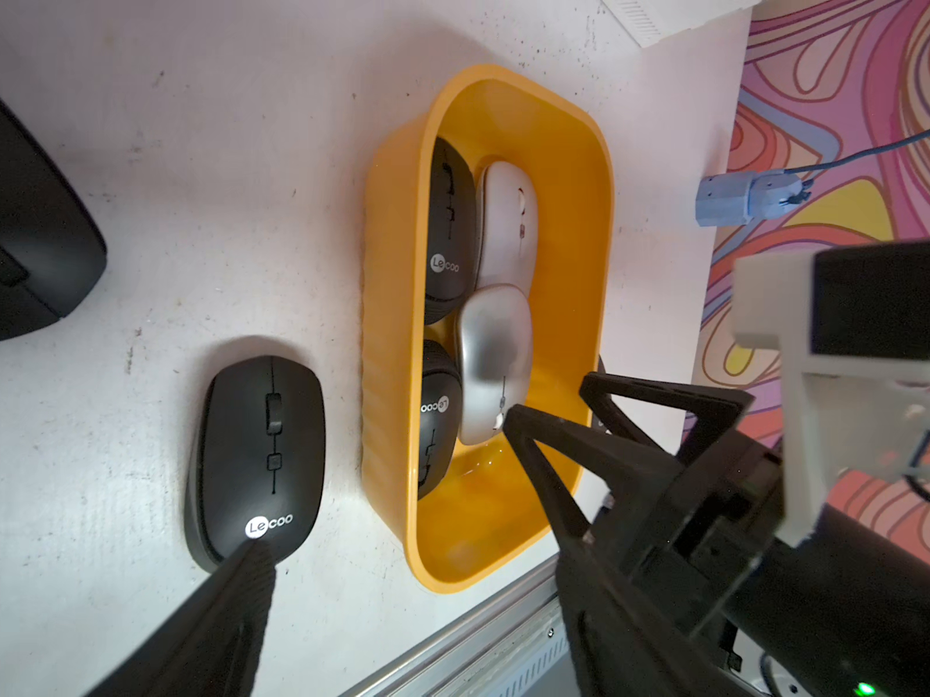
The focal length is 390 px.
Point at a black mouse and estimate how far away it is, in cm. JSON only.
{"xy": [257, 470], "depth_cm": 16.8}
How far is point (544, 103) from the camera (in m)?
0.195
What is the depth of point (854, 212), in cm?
52.3
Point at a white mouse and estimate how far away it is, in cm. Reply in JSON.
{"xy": [505, 192], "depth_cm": 24.5}
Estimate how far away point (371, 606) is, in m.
0.259
